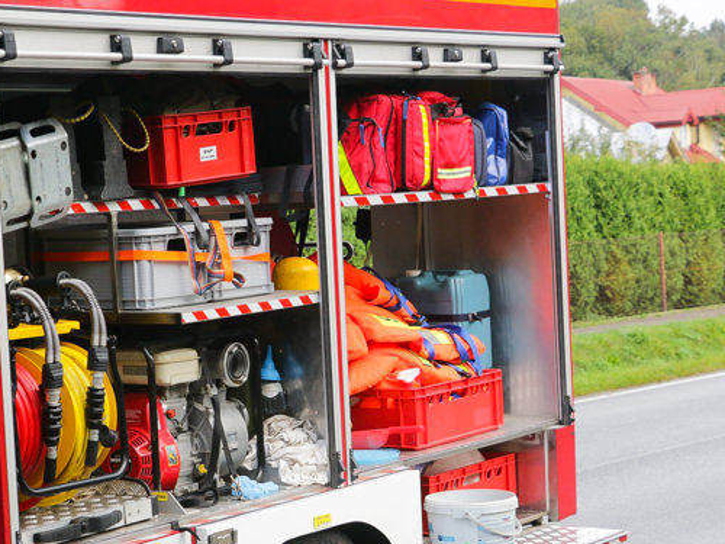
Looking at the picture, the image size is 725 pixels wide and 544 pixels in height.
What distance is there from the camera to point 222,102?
231 inches

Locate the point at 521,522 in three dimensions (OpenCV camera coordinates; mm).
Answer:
(758, 1199, 7107)

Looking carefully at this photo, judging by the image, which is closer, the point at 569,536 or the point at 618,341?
the point at 569,536

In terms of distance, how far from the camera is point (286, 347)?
19.4ft

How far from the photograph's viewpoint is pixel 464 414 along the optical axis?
678cm

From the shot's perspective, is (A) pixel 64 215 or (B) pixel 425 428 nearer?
(A) pixel 64 215

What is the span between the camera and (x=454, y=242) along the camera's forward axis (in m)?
7.73

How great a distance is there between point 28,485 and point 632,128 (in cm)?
6519

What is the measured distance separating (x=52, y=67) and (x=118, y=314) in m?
1.11

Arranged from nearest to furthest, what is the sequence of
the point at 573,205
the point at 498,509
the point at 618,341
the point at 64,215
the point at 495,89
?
1. the point at 64,215
2. the point at 498,509
3. the point at 495,89
4. the point at 618,341
5. the point at 573,205

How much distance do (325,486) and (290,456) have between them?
24 cm

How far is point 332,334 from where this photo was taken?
5.68 m

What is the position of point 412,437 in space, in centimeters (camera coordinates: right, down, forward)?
(22, 71, 641)

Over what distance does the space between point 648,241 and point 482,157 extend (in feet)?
69.1

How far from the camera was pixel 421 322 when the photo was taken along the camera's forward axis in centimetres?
704

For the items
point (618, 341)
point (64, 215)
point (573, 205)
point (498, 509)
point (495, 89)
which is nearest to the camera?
point (64, 215)

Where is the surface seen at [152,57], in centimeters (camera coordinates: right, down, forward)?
(-68, -70, 483)

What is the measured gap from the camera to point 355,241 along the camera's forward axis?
9.05 metres

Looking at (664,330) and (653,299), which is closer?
(664,330)

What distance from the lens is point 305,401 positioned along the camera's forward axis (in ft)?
19.3

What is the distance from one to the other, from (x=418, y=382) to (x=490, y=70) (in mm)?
1398

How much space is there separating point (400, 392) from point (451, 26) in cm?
157

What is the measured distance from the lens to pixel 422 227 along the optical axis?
26.2ft
